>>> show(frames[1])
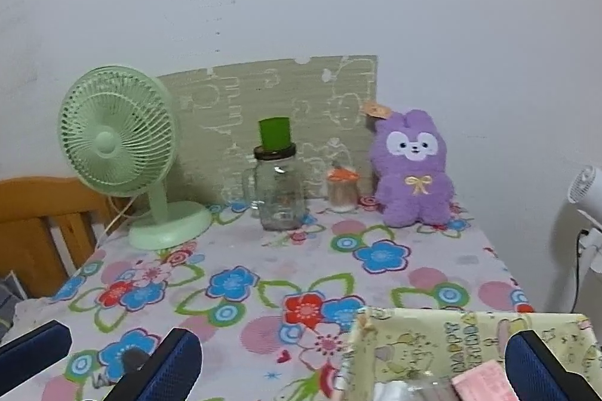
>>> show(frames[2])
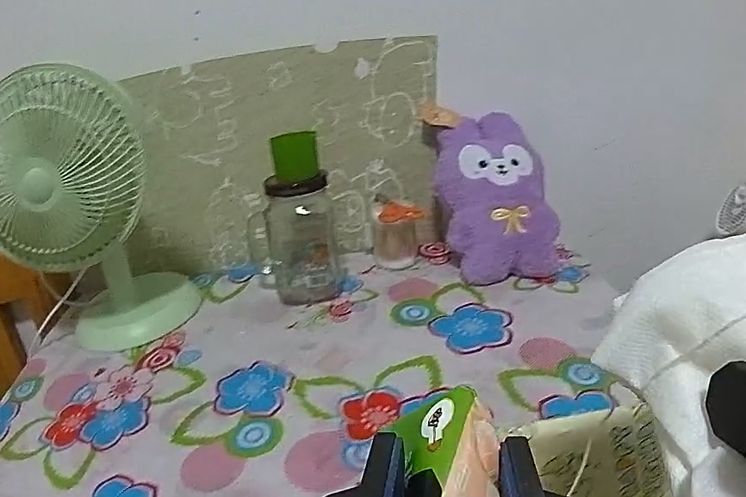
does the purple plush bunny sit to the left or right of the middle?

Right.

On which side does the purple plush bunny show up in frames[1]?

Right.

